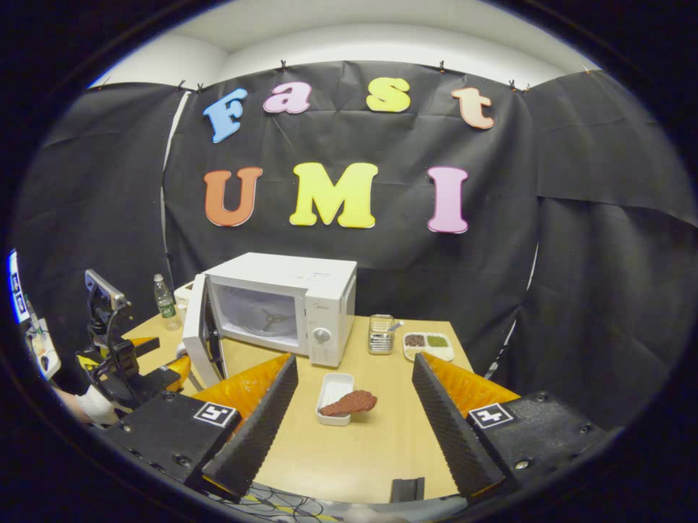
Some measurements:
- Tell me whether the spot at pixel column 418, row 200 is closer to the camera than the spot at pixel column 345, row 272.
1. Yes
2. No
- 2.
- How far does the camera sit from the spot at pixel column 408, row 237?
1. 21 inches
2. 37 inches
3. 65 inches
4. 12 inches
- 2.
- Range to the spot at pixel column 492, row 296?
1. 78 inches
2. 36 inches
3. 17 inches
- 2.
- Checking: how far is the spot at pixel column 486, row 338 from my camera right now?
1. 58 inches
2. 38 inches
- 2.
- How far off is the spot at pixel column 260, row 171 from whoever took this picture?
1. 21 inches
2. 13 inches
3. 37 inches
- 3.
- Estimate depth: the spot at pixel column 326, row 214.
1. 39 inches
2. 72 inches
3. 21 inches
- 1.
